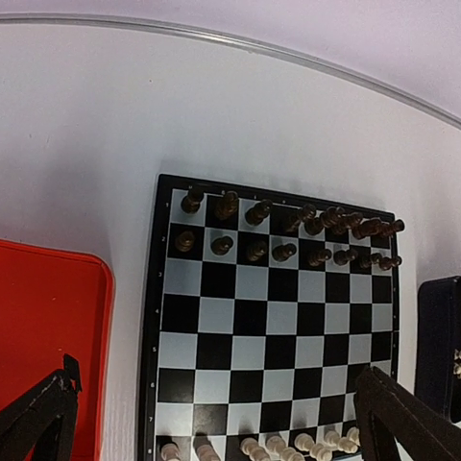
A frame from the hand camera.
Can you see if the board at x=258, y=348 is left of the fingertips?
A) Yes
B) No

B) No

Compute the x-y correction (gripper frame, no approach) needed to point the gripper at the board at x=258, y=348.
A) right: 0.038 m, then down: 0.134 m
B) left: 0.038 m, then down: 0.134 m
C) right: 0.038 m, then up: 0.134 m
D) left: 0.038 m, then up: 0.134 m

A) right: 0.038 m, then down: 0.134 m

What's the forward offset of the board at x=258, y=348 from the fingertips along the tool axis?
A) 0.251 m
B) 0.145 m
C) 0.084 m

B) 0.145 m

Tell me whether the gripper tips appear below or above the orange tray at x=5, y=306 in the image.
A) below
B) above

A) below

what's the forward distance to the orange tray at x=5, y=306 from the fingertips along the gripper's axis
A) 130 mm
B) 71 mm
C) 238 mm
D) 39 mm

A) 130 mm

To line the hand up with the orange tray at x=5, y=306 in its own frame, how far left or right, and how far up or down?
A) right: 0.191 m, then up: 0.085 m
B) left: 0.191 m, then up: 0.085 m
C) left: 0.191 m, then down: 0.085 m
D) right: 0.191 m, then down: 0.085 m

C) left: 0.191 m, then down: 0.085 m

